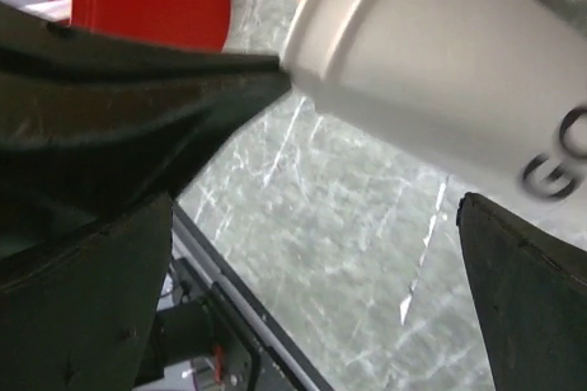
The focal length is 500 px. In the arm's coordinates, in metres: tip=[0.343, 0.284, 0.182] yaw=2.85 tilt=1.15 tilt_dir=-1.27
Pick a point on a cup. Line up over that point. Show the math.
Cup: at (414, 43)
Going straight down, the gripper lands at: (316, 201)
Offset right in the picture ≈ 0.007 m
Offset up in the picture ≈ 0.049 m
Picture right, in the arm's axes = (cos(yaw), sin(yaw)) = (cos(2.85), sin(2.85)) = (-0.958, 0.287)
Picture up, in the arm's axes = (-sin(yaw), cos(yaw)) = (-0.287, -0.958)
Move = offset right × picture right + offset up × picture up = 0.007 × (-0.958, 0.287) + 0.049 × (-0.287, -0.958) = (-0.021, -0.045) m
Target = tip + move = (0.343, 0.284) + (-0.021, -0.045) = (0.322, 0.239) m
Distance to move = √((-0.021)² + (-0.045)²) = 0.050 m
Lined up to begin with (within 0.02 m)? 0.050 ≥ 0.02, so no
